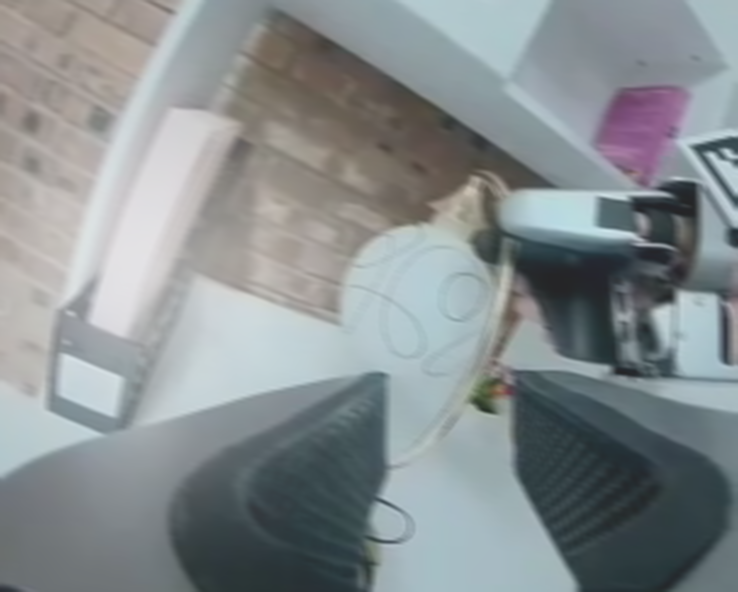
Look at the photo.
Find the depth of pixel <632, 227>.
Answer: The camera sees pixel <632, 227> at a depth of 161mm.
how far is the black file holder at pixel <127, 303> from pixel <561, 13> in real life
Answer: The 3D distance between pixel <561, 13> and the black file holder at pixel <127, 303> comes to 795mm.
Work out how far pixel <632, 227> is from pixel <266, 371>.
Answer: The vector from pixel <632, 227> to pixel <266, 371> has a length of 573mm.
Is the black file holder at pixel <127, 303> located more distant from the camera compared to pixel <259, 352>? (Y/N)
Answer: N.
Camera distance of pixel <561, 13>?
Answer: Along the camera's viewing axis, pixel <561, 13> is 486mm out.
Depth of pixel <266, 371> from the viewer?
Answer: In this image, the depth of pixel <266, 371> is roughly 622mm.
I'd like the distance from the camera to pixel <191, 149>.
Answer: From where the picture was taken, pixel <191, 149> is about 274mm away.
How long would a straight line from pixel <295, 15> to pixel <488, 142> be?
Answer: Measured point to point, pixel <295, 15> and pixel <488, 142> are 432mm apart.
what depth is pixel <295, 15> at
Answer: In this image, the depth of pixel <295, 15> is roughly 441mm.
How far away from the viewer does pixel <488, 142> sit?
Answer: The distance from the camera to pixel <488, 142> is 659mm.
